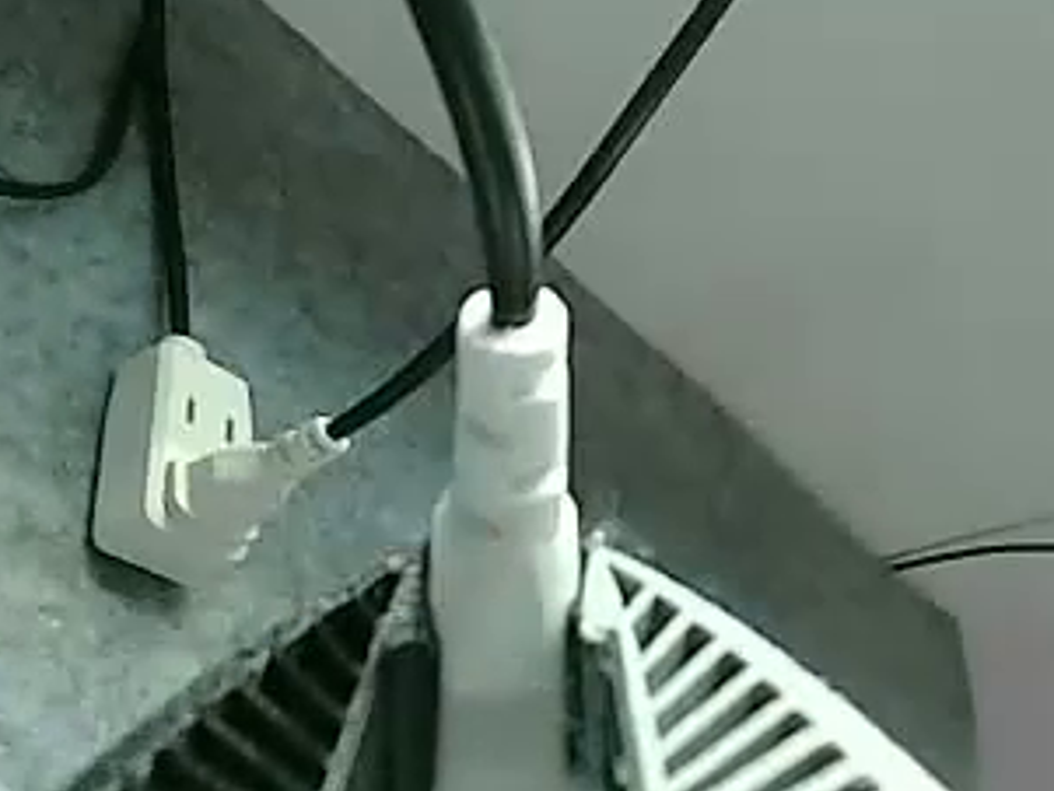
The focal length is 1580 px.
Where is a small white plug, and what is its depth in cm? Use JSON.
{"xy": [187, 484], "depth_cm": 33.8}
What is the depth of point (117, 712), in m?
0.341
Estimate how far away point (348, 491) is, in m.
0.440
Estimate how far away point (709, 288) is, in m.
0.575
